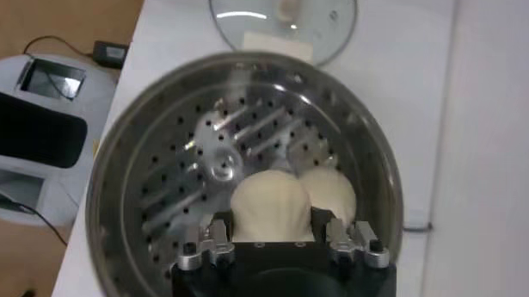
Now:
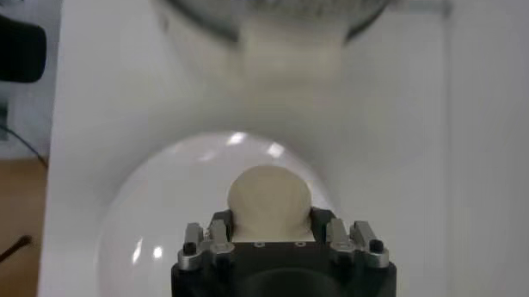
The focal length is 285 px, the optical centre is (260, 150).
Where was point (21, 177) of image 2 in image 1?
[41, 236]
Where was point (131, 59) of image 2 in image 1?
hidden
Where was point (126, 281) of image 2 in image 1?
out of view
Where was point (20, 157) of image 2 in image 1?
[43, 227]
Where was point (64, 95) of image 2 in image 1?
[68, 274]
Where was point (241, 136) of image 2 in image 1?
out of view
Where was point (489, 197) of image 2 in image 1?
out of view
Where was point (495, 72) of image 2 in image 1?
[474, 292]
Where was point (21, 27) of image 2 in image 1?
[71, 123]
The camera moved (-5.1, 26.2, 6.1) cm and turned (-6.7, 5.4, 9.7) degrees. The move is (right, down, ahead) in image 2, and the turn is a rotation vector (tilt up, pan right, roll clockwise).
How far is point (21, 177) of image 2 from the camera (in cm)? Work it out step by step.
In image 1: (41, 236)
Lens distortion: small
Corrected for the turn = (41, 236) rotated by (6.7, -5.4, -9.7) degrees = (20, 245)
Shift in y = 245 − 177 = 68 px
Pixels from centre = 245 − 150 = 95 px
Depth = (focal length × move down − pixels from centre × move ahead) ÷ shift = (285 × 26.2 − 95 × 6.1) ÷ 68 = (7467 − 579.5) ÷ 68 = 6887.5 ÷ 68 = 101.3 cm
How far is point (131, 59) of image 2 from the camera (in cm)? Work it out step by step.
In image 1: hidden, so can't triangulate
Estimated depth ≈ 38.3 cm
